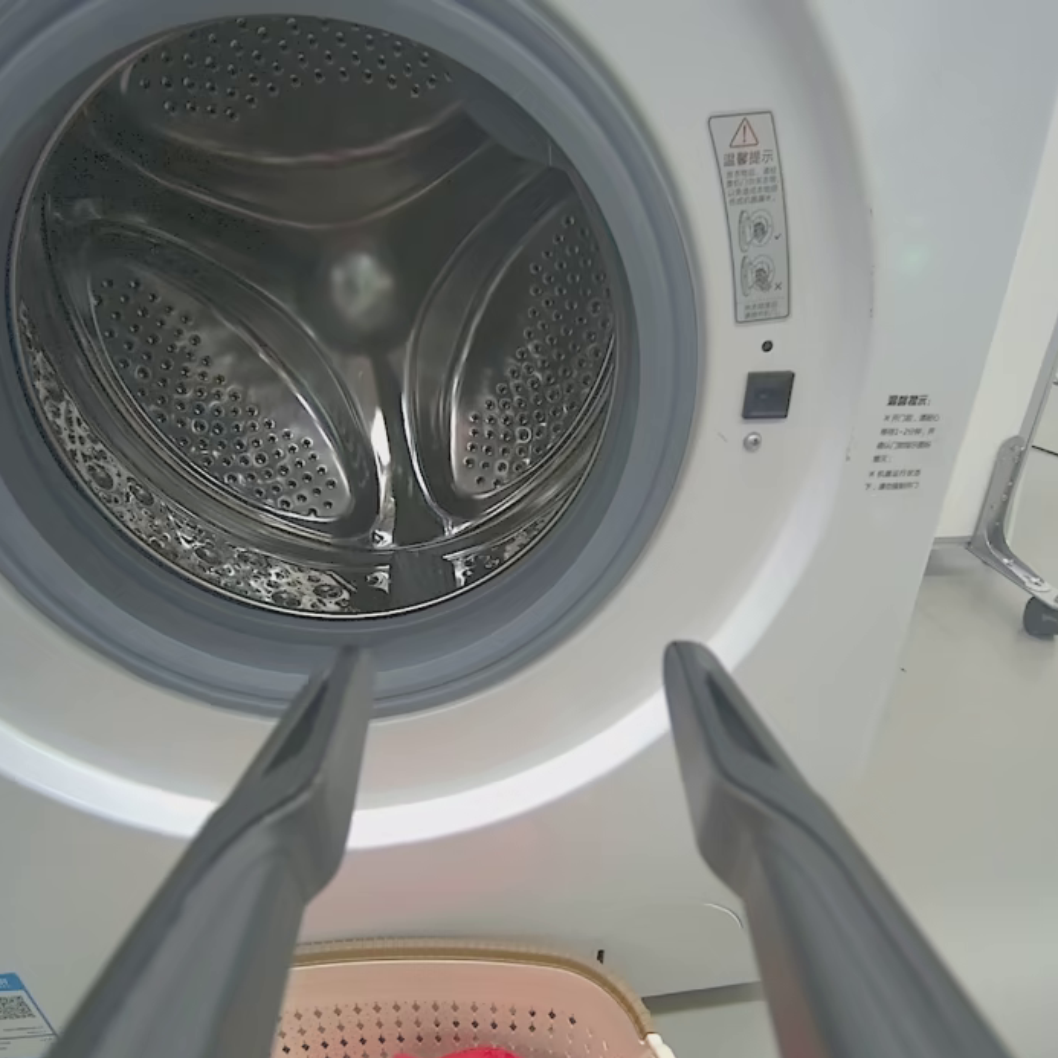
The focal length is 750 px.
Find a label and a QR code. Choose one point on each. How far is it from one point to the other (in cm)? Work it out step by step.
Label: pixel (738, 132), depth ≈ 27.0 cm
QR code: pixel (5, 1005), depth ≈ 41.6 cm
Difference across the image ≈ 56.4 cm
Depth difference = 41.6 - 27.0 = 14.6 cm
Total distance = √(difference across the image² + depth difference²) = √(56.4² + 14.6²) = 58.3 cm
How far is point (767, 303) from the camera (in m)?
0.303
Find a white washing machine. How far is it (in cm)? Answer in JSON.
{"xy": [596, 455], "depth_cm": 35.5}
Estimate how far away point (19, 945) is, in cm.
39.5
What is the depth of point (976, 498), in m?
1.062
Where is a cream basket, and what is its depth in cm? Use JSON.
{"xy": [425, 997], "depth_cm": 42.6}
